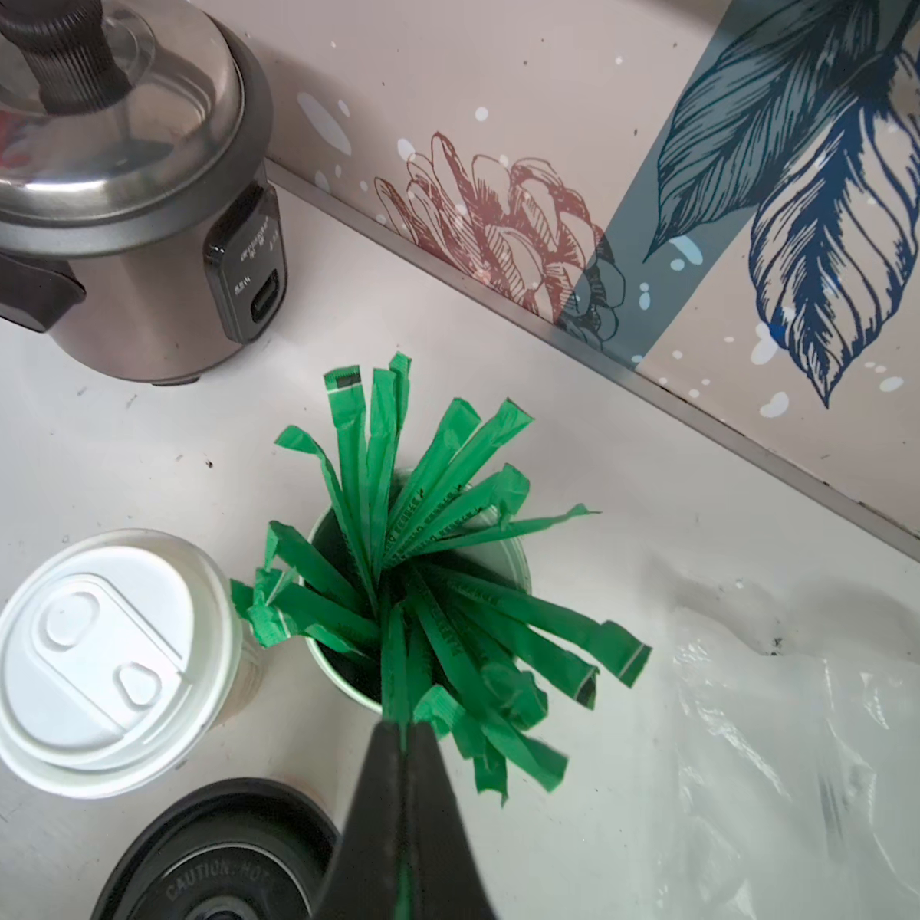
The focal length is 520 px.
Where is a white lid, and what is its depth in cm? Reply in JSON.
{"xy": [117, 637], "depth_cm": 18.7}
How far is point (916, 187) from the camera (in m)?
0.31
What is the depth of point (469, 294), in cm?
51.7
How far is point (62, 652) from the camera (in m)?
0.18
